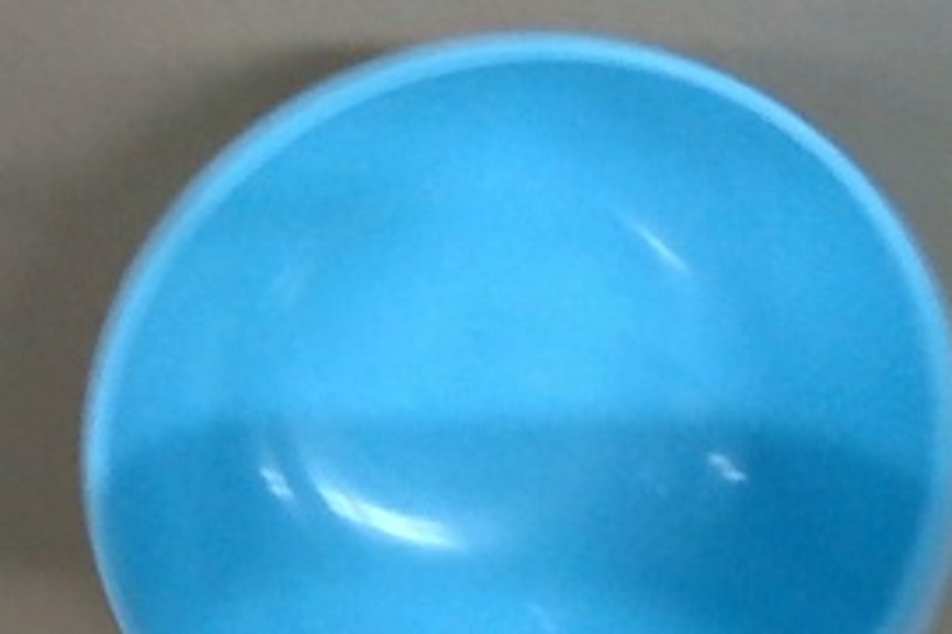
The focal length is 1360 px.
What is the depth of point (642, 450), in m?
0.256
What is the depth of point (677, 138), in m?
0.218
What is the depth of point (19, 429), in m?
0.262
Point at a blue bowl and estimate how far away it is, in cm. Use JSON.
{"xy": [533, 352], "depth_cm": 25.6}
